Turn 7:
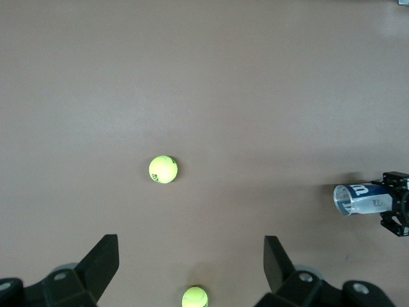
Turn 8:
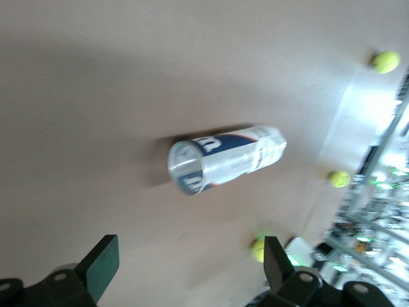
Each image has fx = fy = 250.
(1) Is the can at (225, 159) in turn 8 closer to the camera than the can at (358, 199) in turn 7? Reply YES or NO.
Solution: YES
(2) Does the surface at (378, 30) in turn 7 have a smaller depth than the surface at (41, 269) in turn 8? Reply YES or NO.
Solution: NO
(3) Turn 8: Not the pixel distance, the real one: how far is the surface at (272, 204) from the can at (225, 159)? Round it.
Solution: ~43 centimetres
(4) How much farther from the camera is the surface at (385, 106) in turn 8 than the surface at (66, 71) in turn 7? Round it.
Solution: 65 centimetres
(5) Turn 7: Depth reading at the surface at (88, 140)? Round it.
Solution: ~63 centimetres
